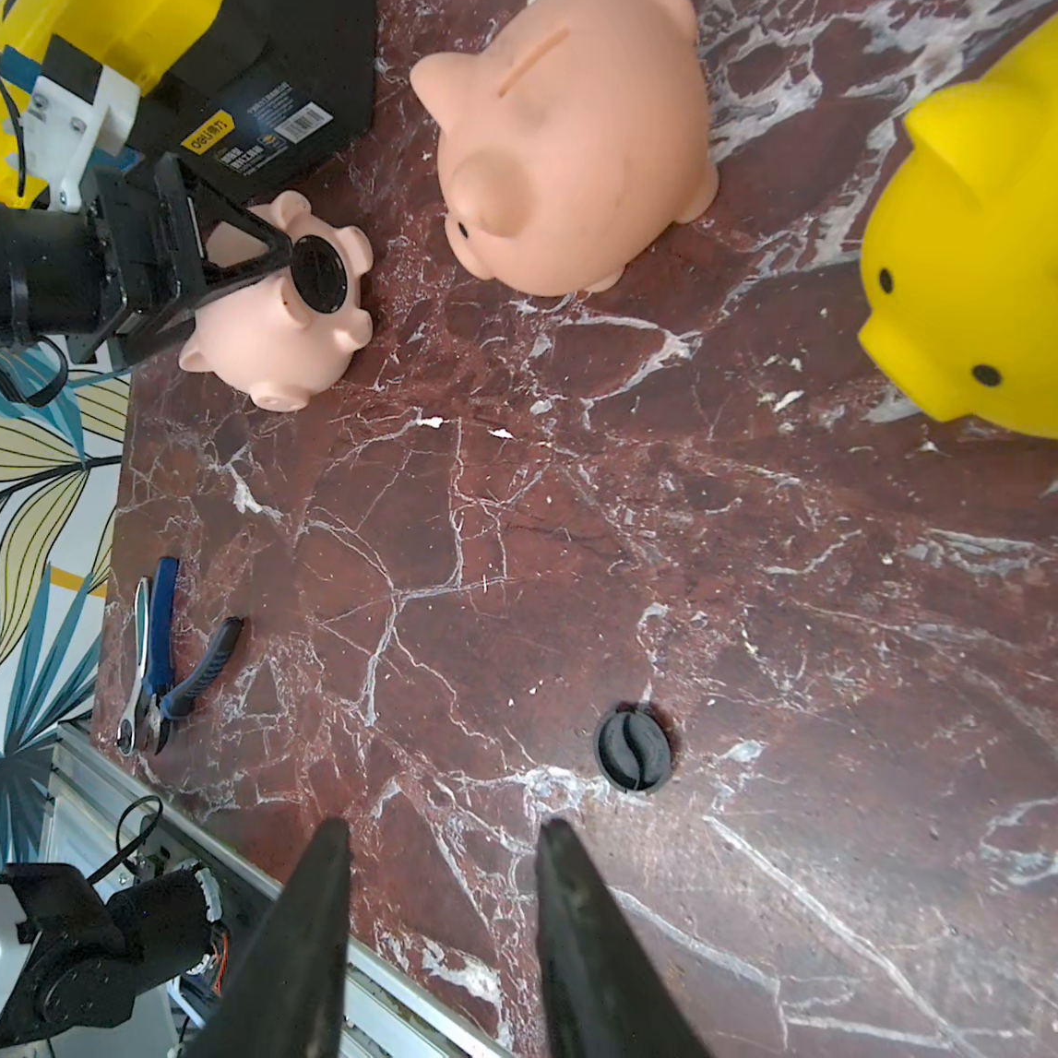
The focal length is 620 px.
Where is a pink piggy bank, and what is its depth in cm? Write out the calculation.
Location: (573, 114)
Edges: (438, 171), (707, 107)
Span in the image = √((707 − 438)² + (171 − 107)²) = 277 px
Actual span ≈ 10.9 cm
Distance from the camera = focal length × actual span ÷ span in the image = 620 × 10.9 ÷ 277 = 24.4 cm
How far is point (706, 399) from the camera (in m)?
0.285
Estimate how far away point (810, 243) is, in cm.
26.4
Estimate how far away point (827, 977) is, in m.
0.238
